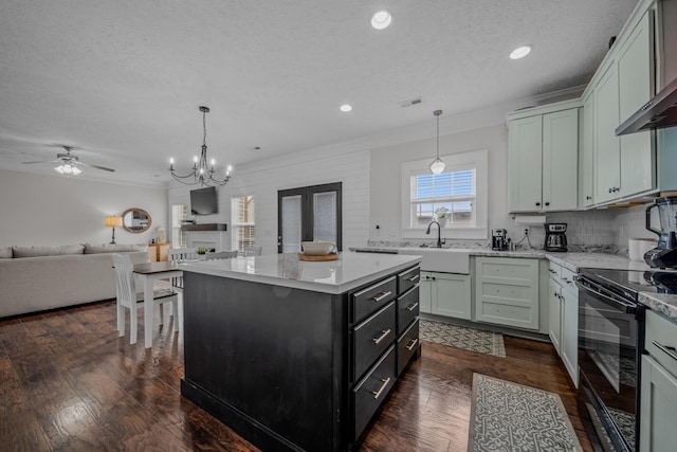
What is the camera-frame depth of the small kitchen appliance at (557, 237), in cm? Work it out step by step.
Edges: (555, 222), (555, 251)
Actual span across the view ≈ 32.6 cm
Span in the image = 251 − 222 = 29 px
Focal length ≈ 270 px
Distance = focal length × actual span / span in the image = 270 × 32.6 / 29 = 303.5 cm
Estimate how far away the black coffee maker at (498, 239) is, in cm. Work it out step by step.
Edges: (499, 228), (499, 250)
Actual span across the view ≈ 28.0 cm
Span in the image = 250 − 228 = 22 px
Distance = focal length × actual span / span in the image = 270 × 28.0 / 22 = 343.6 cm
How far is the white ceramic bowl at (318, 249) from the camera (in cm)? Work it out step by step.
Edges: (301, 248), (335, 248)
Actual span across the view ≈ 26.9 cm
Span in the image = 335 − 301 = 34 px
Distance = focal length × actual span / span in the image = 270 × 26.9 / 34 = 213.6 cm
